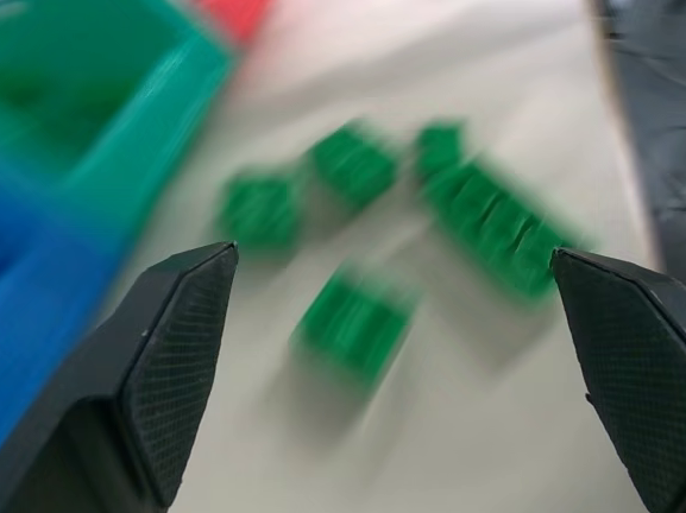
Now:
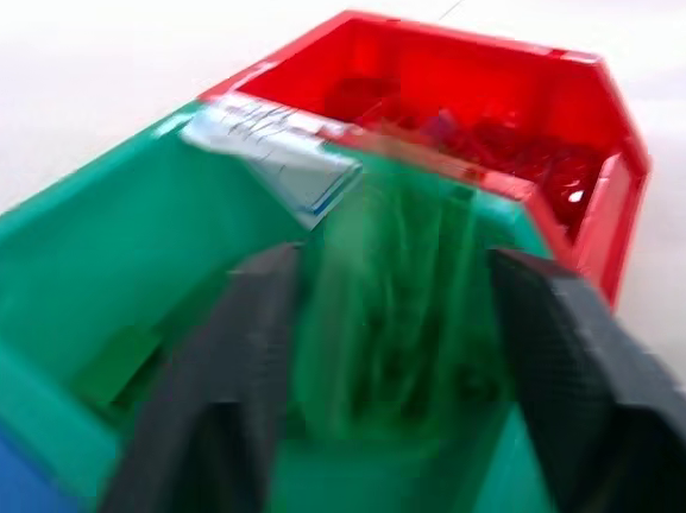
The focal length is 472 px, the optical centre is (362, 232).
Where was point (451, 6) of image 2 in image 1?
out of view
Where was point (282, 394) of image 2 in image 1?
on the gripper
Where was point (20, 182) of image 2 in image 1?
out of view
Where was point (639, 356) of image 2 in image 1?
on the gripper
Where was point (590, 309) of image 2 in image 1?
on the gripper
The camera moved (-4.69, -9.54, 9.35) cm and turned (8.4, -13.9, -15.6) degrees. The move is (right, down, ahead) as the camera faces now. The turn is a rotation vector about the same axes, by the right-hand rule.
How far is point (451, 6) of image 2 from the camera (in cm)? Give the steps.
Match in image 1: out of view, so can't triangulate
Depth ≈ 48.3 cm
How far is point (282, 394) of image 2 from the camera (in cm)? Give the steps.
Match in image 1: it moves with the camera, so can't triangulate
Depth ≈ 7.8 cm
